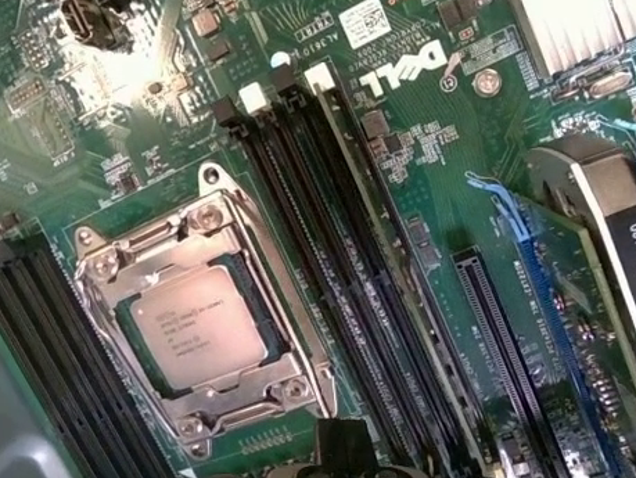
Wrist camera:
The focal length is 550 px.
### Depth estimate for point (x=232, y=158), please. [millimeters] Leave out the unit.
187

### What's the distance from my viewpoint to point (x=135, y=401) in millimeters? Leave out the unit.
216

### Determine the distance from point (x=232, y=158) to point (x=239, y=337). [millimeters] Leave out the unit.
63

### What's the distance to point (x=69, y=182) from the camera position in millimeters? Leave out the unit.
198

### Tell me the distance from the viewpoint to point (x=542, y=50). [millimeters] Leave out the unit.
155

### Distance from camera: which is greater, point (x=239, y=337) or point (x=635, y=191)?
point (x=239, y=337)

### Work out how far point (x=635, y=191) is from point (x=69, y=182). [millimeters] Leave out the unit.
178

